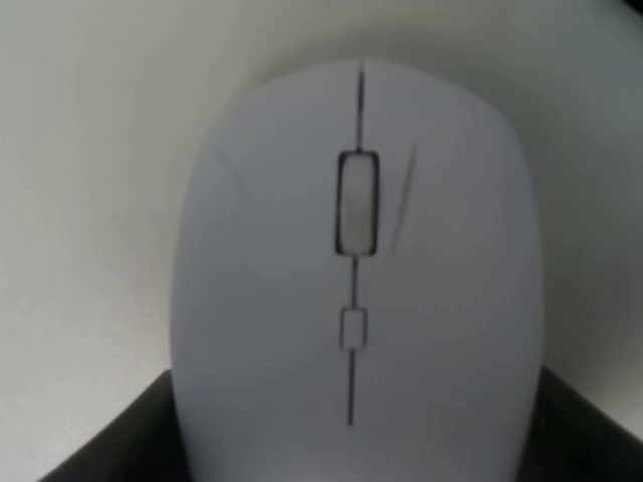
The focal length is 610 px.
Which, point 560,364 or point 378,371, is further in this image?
point 560,364

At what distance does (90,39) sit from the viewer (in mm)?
116

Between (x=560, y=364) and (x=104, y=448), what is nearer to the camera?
(x=104, y=448)

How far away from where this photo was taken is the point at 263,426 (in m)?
0.10

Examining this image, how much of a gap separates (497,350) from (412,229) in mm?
23

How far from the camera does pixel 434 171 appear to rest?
0.10 m

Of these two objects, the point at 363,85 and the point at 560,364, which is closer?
the point at 363,85

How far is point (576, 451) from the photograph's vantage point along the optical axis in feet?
0.28

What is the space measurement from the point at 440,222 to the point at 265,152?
31 millimetres

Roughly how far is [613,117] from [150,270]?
93 millimetres

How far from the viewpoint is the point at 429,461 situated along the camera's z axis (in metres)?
0.10

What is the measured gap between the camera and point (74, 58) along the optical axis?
117 millimetres

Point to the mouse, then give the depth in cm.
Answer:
(357, 282), 9.7 cm

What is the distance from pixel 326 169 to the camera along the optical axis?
0.10 m

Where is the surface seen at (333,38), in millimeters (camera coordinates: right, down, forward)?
(1, -38, 114)

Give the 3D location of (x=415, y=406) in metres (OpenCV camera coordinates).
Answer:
(0.014, 0.025, 0.095)

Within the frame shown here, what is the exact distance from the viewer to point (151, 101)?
0.12 meters
